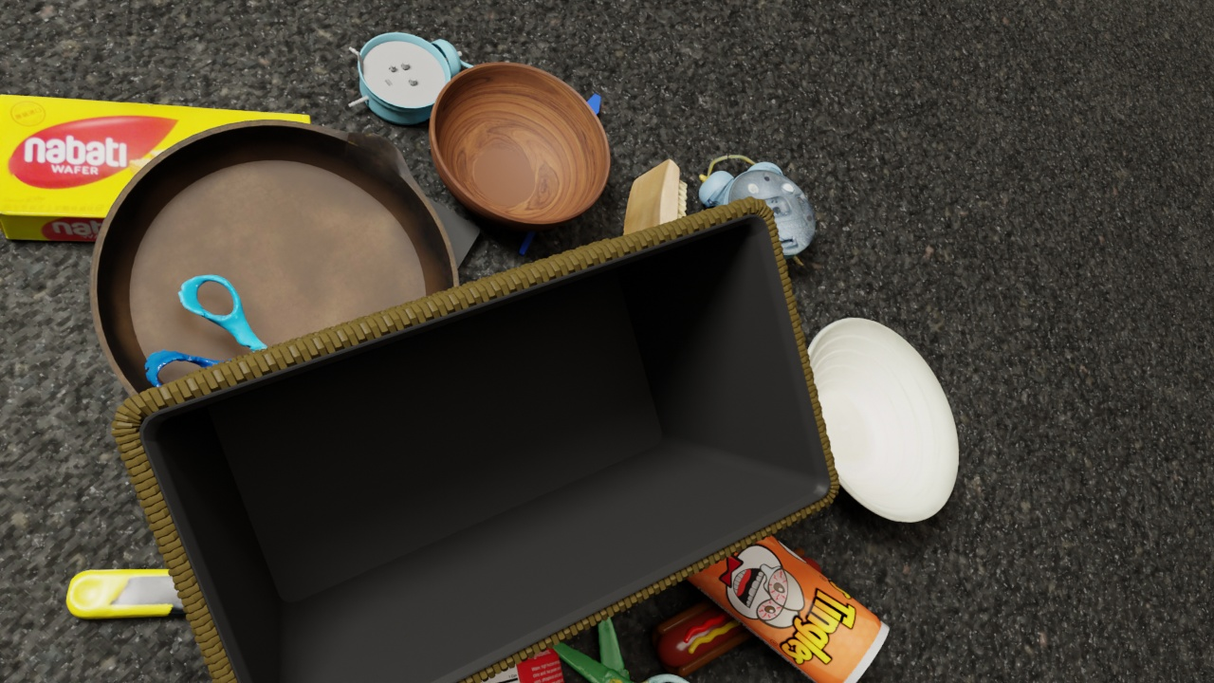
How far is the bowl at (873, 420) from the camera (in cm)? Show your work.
Endpoints: (864, 318), (914, 522)
Real span ≈ 17.9 cm
Span in the image = √((914 - 864)² + (522 - 318)²) = 210 px
Focal length ≈ 870 px
Distance = focal length · real span / span in the image = 870 · 17.9 / 210 = 74.2 cm
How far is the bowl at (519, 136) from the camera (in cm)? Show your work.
Endpoints: (430, 145), (609, 145)
Real span ≈ 14.7 cm
Span in the image = 609 - 430 = 179 px
Distance = focal length · real span / span in the image = 870 · 14.7 / 179 = 71.4 cm
